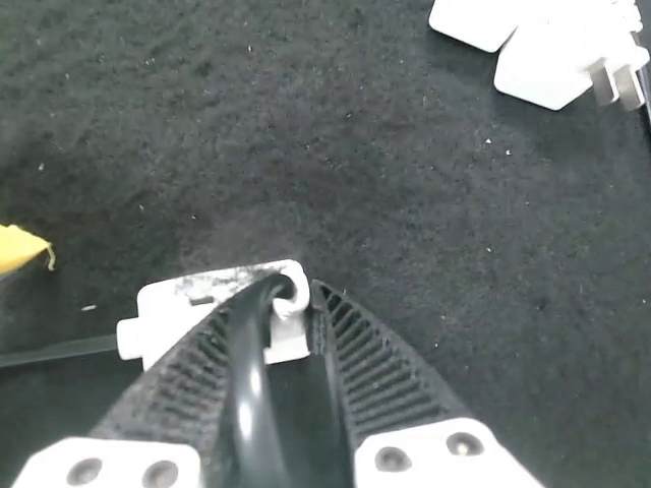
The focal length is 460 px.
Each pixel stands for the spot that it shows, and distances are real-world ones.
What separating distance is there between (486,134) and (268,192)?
3.39 inches

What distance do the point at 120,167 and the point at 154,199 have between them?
0.016 m

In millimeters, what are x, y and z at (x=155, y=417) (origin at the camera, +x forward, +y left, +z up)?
(85, 30, -33)

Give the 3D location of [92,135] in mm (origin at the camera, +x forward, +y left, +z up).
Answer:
(159, 78, 35)

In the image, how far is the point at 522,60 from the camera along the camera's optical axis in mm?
167

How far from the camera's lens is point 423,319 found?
0.162 meters

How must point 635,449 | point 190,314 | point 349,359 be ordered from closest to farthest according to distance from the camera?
point 349,359 < point 190,314 < point 635,449

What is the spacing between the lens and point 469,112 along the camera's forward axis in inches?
6.96

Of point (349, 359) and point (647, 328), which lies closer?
point (349, 359)

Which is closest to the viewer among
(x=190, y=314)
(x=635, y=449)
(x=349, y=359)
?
(x=349, y=359)

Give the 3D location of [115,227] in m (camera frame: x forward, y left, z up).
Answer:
(0.155, 0.068, 0.003)

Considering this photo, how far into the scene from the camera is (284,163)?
0.165 metres

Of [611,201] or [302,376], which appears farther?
[611,201]

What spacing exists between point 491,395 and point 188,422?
0.114 meters

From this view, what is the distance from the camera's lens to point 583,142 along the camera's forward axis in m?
0.180

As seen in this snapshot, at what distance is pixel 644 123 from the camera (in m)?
0.185

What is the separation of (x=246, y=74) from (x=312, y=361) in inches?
4.12

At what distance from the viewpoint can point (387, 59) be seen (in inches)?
6.94

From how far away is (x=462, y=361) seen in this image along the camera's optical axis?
0.528 ft

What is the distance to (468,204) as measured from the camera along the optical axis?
17.1cm

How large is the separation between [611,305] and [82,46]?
0.695 feet

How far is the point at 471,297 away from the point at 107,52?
155 millimetres
